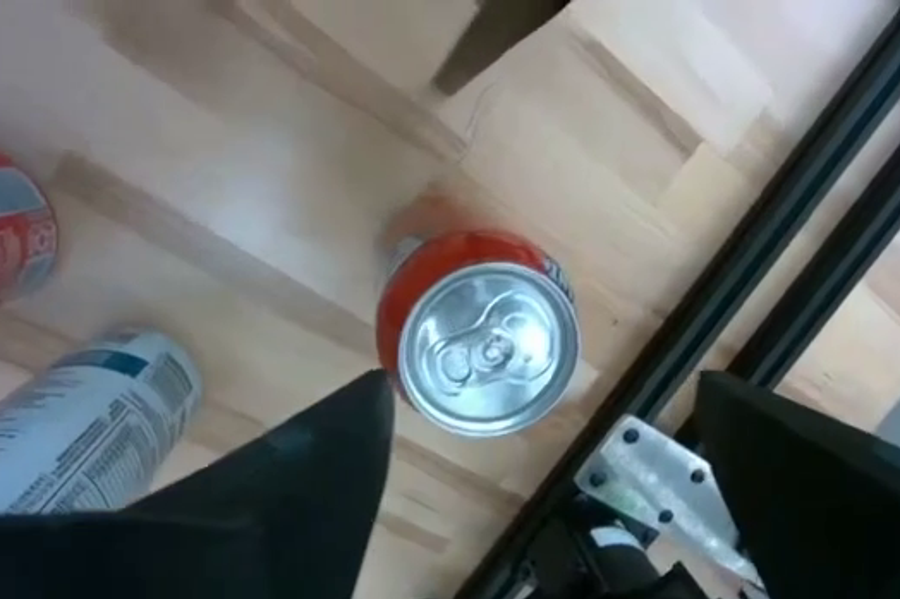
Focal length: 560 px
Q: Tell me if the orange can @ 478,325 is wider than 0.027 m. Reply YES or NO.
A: YES
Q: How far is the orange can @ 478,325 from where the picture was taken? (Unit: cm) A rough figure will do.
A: That's 16 cm.
